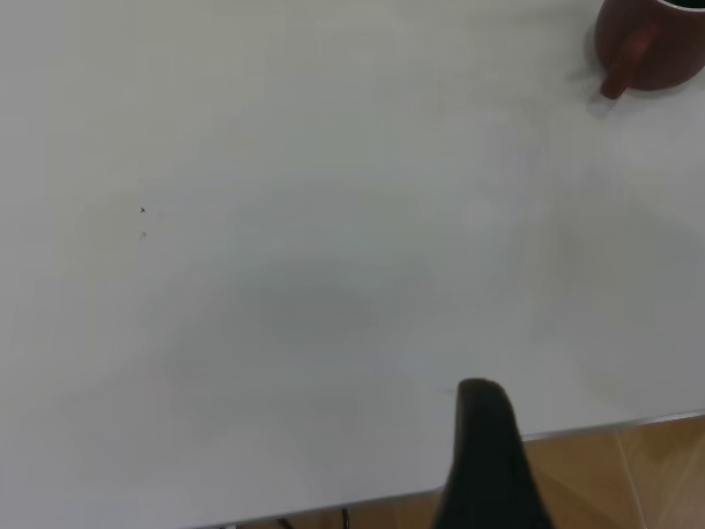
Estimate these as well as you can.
* **the cup at 653,39 to point 606,101 straight line:** 6.9 centimetres
* **point 93,221 to point 485,121 straight line:** 31.5 centimetres
* **point 243,192 to point 116,7 straight line:** 22.1 centimetres
* **point 694,198 to point 145,512 straight line:** 45.1 centimetres
* **the cup at 653,39 depth (from camera):** 51.7 centimetres
* **distance camera to point 145,512:** 45.2 centimetres
* **point 116,7 vs point 93,221 depth delta:** 8.7 centimetres
